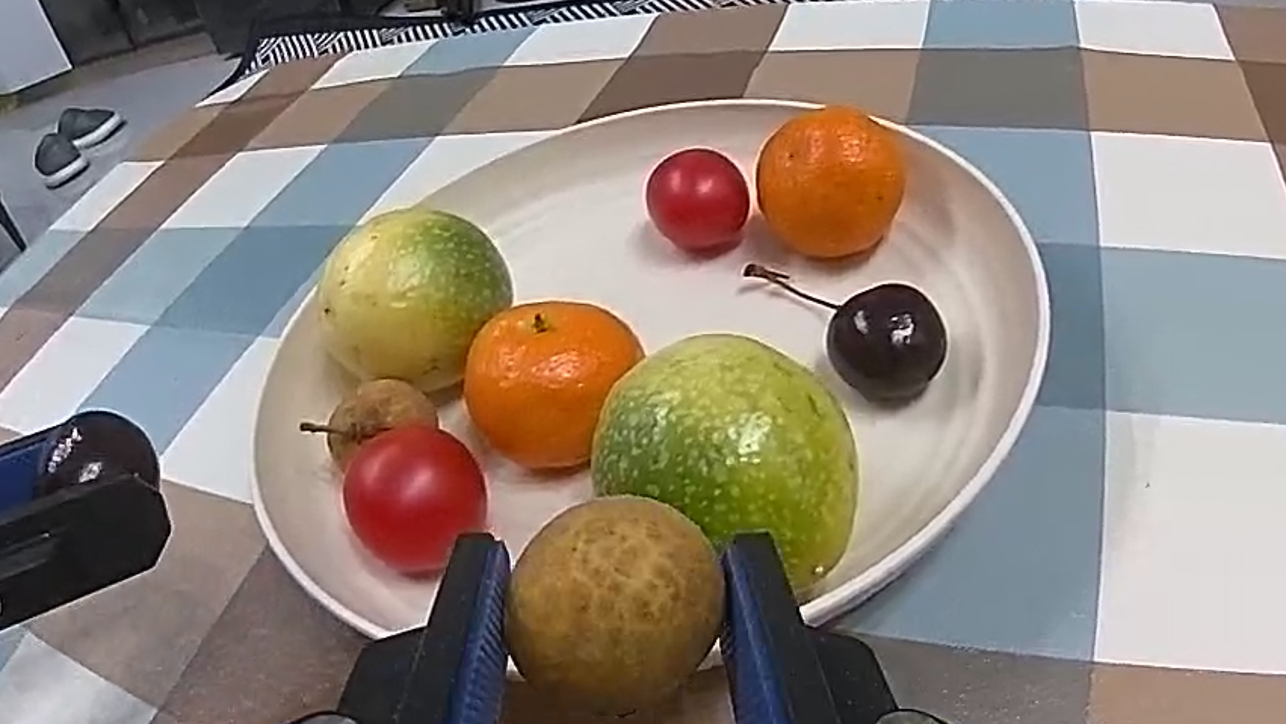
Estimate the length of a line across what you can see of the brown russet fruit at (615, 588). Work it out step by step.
Actual span ≈ 3.0 cm
Endpoints: (615, 495), (615, 715)
Span in the image = 715 − 495 = 220 px
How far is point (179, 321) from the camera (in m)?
0.369
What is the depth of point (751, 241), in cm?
29.6
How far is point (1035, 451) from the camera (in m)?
0.210
